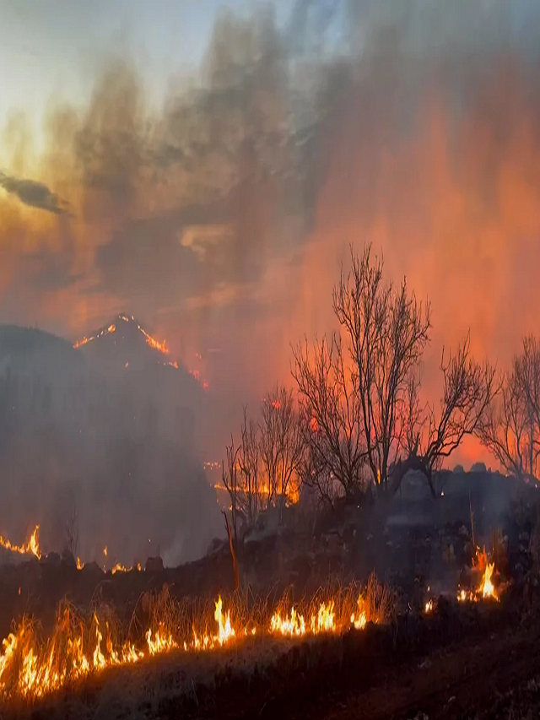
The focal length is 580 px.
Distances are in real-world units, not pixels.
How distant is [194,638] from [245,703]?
2325mm

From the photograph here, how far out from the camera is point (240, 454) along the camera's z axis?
1575 inches

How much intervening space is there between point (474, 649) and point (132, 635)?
624cm

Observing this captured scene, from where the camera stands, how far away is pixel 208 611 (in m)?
10.3

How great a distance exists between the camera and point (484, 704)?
7.43 m

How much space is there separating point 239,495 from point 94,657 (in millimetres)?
29384

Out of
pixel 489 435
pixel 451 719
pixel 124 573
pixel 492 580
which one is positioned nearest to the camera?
pixel 451 719

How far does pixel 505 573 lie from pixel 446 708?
24.7 ft

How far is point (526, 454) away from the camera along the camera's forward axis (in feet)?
140

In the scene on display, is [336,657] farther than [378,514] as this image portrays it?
No

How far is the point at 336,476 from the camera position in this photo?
2041 cm

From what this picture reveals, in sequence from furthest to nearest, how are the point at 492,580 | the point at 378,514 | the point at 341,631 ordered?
the point at 378,514, the point at 492,580, the point at 341,631

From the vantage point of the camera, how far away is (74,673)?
25.3 ft

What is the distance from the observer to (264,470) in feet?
125

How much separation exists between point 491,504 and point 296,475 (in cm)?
1638

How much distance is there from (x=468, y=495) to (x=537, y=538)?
21.6 ft

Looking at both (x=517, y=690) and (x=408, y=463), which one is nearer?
(x=517, y=690)

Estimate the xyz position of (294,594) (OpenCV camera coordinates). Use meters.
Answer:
(0.58, 5.67, 13.95)

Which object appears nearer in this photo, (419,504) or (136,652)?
(136,652)

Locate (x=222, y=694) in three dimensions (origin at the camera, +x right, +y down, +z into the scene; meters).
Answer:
(-0.62, 4.34, 7.50)

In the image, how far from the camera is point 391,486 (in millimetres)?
19797

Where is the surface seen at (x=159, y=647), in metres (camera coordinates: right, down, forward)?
(-1.72, 4.47, 8.97)

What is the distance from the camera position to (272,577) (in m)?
16.2
